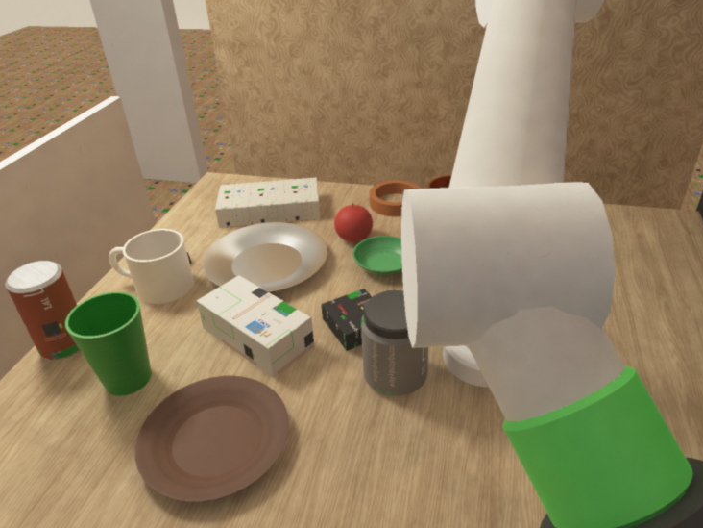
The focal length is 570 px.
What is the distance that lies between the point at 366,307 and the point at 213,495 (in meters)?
0.256

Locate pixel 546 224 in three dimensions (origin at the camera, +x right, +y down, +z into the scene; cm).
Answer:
(8.6, -1.7, 25.0)

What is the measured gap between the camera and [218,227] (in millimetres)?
1029

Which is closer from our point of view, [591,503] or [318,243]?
[591,503]

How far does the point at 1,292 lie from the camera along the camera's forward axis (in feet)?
3.079

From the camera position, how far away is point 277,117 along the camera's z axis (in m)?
1.265

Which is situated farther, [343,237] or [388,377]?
[343,237]

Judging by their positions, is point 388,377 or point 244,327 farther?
point 244,327

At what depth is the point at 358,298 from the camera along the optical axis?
31.45 inches

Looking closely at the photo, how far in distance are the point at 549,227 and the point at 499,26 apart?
186 millimetres

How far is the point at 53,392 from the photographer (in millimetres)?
718

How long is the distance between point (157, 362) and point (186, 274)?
6.24 inches

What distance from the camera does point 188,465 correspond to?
61.8cm

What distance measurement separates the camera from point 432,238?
24.9 centimetres

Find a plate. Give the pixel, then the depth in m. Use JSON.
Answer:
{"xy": [211, 438], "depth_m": 0.646}

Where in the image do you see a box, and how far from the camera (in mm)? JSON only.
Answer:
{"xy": [346, 317], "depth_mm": 767}

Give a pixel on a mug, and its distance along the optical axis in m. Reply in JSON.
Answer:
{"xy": [156, 273], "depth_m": 0.824}

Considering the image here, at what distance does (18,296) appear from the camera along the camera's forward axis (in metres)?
0.700

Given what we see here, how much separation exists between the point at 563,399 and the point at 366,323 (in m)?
0.411

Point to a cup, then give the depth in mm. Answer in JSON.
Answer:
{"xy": [115, 348], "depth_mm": 656}

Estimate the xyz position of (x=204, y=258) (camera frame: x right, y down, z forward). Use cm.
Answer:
(-23.8, -0.9, 91.5)
